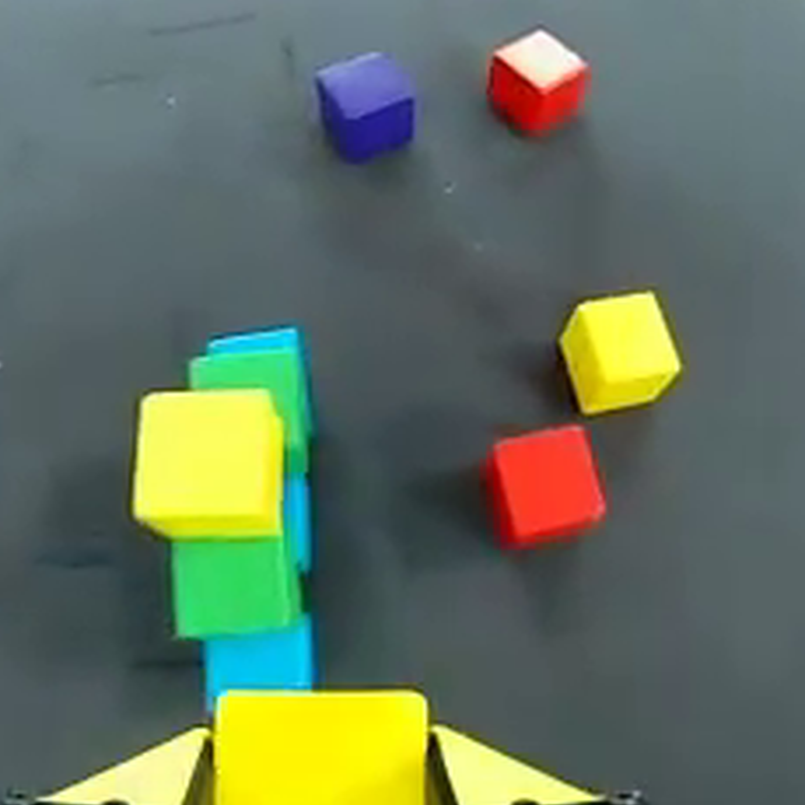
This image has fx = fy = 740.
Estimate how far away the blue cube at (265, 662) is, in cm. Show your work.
True size: about 3.3 cm
Endpoints: (207, 676), (313, 652)
Size in pixels = sqrt((313 - 207)^2 + (676 - 652)^2) = 109 px
Distance = focal length * true size / size in pixels = 740 * 3.3 / 109 = 22.4 cm
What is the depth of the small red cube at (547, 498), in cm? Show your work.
True size: about 3.4 cm
Endpoints: (533, 436), (556, 538)
Size in pixels = sqrt((556 - 533)^2 + (538 - 436)^2) = 105 px
Distance = focal length * true size / size in pixels = 740 * 3.4 / 105 = 24.0 cm
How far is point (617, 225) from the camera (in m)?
0.28
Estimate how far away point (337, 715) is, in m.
0.10
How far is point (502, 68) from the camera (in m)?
0.28
